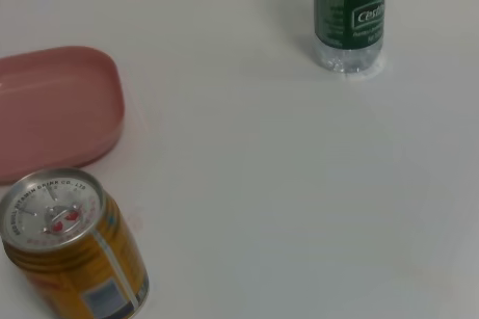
<question>Looking at the drink can, how wide is it? Reply in plain English.</question>
<answer>61 mm, roughly.</answer>
<question>How long is the drink can, measured along its longest visible side? Reply in plain English.</question>
<answer>Looks like 103 mm.</answer>
<question>Where along the depth axis is the drink can, counting from the camera? Reply in plain English.</question>
<answer>Maybe 336 mm.</answer>
